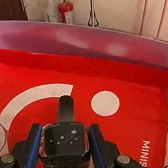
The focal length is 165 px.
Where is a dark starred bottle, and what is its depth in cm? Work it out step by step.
Pixel: (65, 142)
Opposite edges: (41, 134), (88, 134)
Size in the image = 88 − 41 = 47 px
True size ≈ 3.2 cm
Distance from the camera = focal length × true size / size in the image = 165 × 3.2 / 47 = 11.2 cm
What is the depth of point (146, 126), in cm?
16.0
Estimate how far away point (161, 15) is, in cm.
102.6
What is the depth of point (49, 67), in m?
0.22
